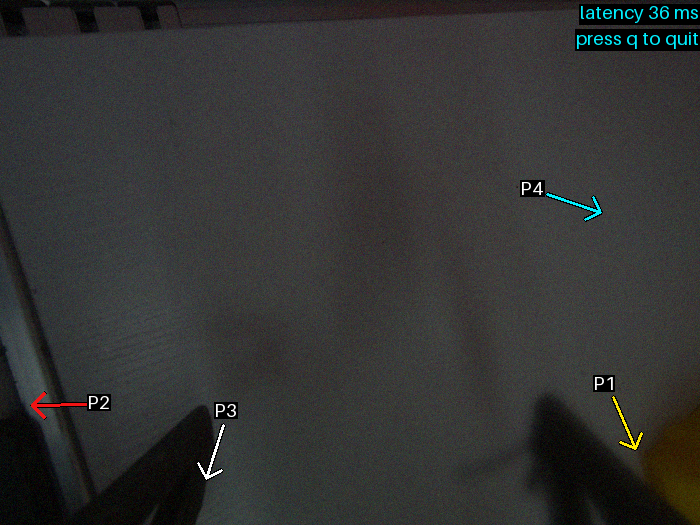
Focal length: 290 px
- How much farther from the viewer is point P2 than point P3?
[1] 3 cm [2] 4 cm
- 2
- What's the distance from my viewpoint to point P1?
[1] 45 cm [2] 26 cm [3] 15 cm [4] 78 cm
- 2
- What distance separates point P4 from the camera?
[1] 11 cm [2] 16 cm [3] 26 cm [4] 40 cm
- 3
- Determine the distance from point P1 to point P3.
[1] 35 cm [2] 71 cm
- 1
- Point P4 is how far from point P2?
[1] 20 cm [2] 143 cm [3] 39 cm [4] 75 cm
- 3
